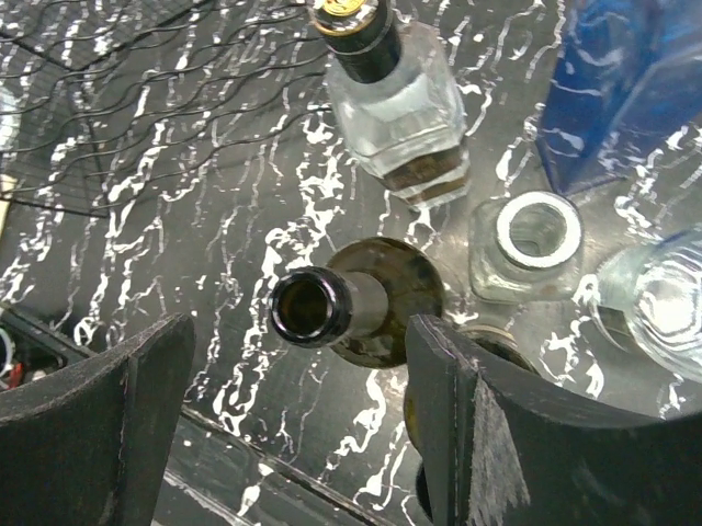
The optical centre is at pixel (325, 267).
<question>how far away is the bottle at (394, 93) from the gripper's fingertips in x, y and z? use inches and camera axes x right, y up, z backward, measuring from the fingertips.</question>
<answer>(1.6, 4.0, -3.1)</answer>
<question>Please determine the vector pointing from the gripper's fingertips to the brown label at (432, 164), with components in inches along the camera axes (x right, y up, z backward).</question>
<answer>(3.0, 3.2, -5.9)</answer>
